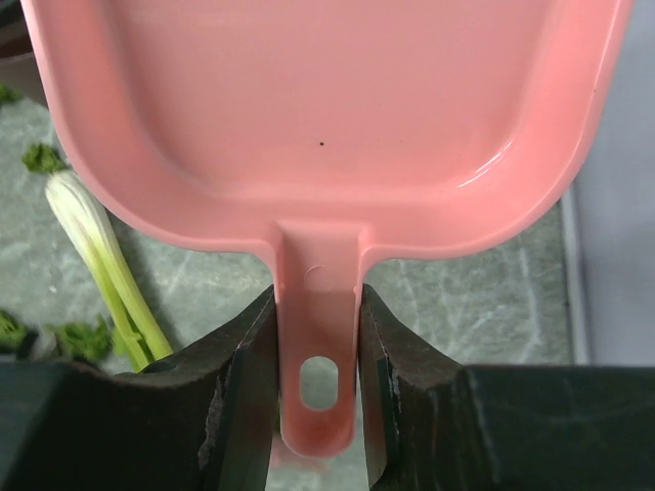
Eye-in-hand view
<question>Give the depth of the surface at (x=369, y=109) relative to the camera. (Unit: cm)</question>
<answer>Approximately 12.5 centimeters.</answer>
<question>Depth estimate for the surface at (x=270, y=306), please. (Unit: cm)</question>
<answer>The depth is 11.7 centimeters.</answer>
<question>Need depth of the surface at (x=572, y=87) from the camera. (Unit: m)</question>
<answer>Roughly 0.108 meters.</answer>
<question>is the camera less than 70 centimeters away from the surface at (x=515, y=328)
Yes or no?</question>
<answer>yes</answer>
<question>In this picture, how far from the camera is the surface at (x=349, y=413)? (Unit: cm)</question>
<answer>I'd estimate 13.7 centimeters.</answer>
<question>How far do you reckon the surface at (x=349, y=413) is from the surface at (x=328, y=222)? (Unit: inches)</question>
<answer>2.6 inches or so.</answer>
